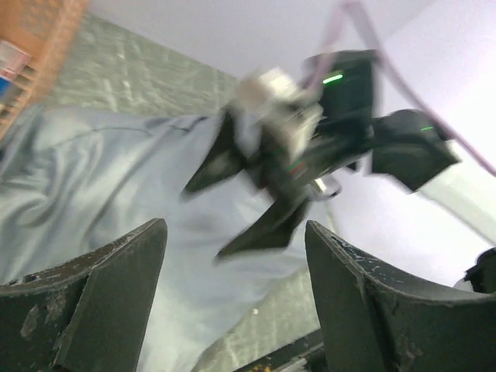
Question: What is the forward (approach-axis) distance from the jaw tips to the fabric seen at (115, 186) (cm)?
Answer: roughly 15 centimeters

Question: How much left-right adjustment before the fingers are lined up with the fabric seen at (115, 186) (cm)?
Answer: left 16 centimeters

